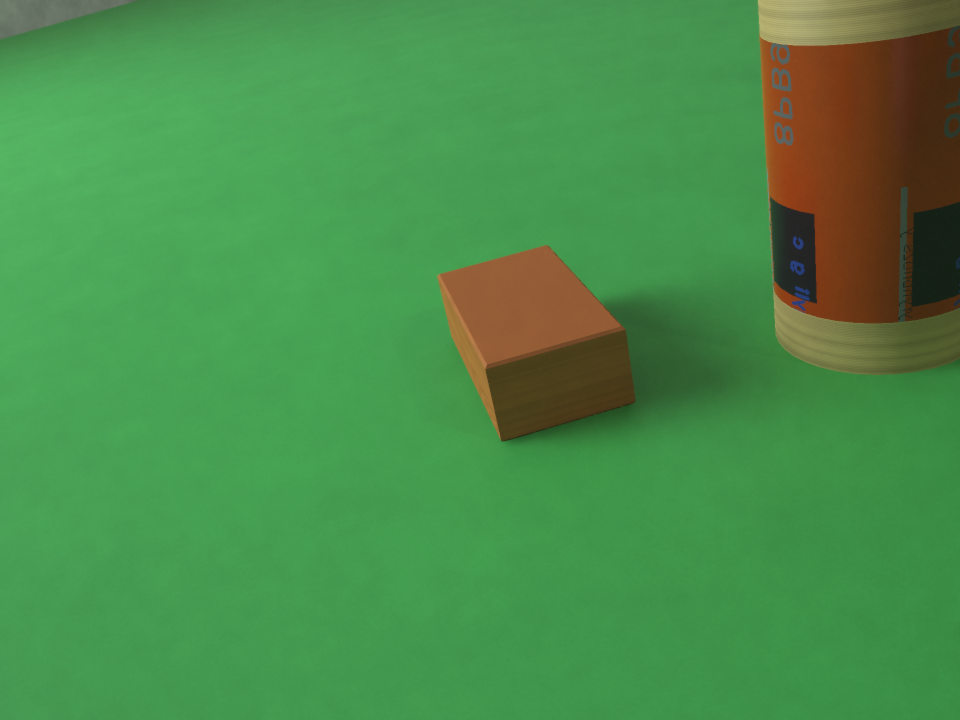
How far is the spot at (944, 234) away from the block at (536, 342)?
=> ~4.0 inches
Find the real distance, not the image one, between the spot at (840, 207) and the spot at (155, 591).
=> ~7.3 inches
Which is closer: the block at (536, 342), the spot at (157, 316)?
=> the block at (536, 342)
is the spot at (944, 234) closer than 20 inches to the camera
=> yes
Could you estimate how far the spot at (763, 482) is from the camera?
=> ~8.0 inches
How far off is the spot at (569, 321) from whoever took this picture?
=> ~9.5 inches
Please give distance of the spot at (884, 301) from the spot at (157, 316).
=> ~11.0 inches
